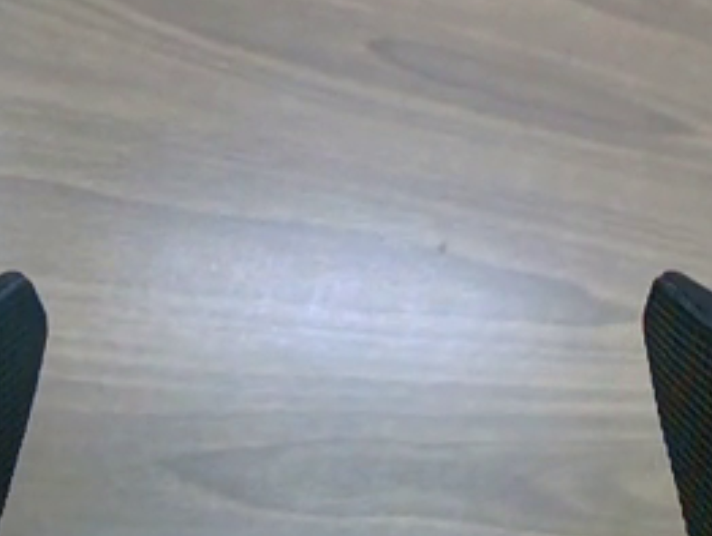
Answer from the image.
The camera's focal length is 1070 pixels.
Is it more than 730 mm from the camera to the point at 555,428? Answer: no
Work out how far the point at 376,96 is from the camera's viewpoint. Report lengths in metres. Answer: 0.373 m
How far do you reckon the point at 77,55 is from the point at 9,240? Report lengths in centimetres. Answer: 6.0 cm
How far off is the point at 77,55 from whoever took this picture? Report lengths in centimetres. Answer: 32.6 cm
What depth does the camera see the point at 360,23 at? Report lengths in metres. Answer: 0.371 m
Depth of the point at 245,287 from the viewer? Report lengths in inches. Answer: 13.7 in
